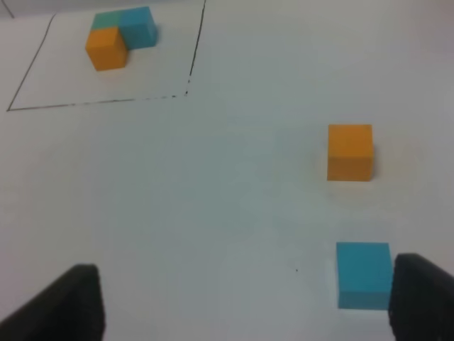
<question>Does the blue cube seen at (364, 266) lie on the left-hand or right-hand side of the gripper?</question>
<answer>I'm going with right.</answer>
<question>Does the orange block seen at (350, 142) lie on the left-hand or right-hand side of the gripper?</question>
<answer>I'm going with right.</answer>
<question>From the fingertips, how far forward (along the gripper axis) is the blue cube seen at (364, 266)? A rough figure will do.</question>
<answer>17 cm ahead.</answer>
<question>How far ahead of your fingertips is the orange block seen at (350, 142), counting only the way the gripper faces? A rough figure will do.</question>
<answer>I'd say 26 cm.</answer>
